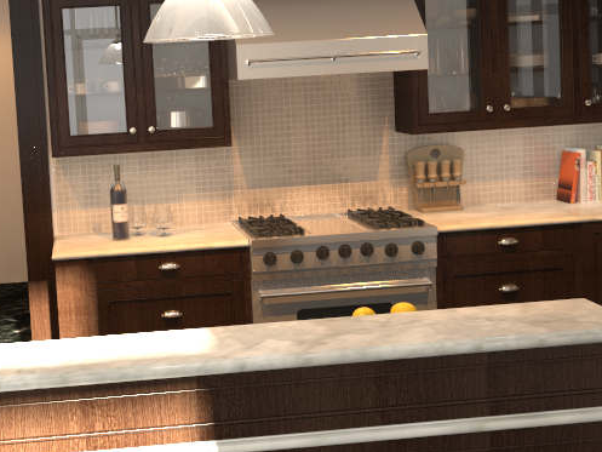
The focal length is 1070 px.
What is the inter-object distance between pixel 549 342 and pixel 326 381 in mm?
516

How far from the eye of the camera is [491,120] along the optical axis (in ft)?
18.5

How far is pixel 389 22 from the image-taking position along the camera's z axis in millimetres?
5214

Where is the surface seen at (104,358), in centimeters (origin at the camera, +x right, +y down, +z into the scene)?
(-45, 30, 243)

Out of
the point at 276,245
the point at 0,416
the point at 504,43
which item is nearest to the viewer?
the point at 0,416

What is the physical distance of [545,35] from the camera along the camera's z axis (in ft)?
18.5

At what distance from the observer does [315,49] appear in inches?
200

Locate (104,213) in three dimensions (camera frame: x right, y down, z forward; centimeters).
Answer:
(-103, -6, 558)

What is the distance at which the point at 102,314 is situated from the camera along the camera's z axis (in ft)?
16.5

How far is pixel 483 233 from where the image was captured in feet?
17.7

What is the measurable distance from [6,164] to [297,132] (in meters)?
3.98

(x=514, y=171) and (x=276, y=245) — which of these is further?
(x=514, y=171)

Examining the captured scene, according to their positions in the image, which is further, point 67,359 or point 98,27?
point 98,27

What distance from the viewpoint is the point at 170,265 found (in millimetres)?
5057

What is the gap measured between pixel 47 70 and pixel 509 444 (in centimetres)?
333

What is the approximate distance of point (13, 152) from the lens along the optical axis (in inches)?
349

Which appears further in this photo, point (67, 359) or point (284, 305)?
point (284, 305)

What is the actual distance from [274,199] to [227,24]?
11.0 ft

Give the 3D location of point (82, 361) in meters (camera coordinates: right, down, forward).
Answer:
(-0.49, 0.31, 2.40)

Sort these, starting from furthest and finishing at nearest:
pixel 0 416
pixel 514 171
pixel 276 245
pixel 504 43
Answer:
pixel 514 171 → pixel 504 43 → pixel 276 245 → pixel 0 416

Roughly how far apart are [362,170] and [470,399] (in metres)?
3.37

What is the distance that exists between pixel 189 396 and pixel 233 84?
11.2ft

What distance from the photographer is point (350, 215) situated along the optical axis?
5752 millimetres
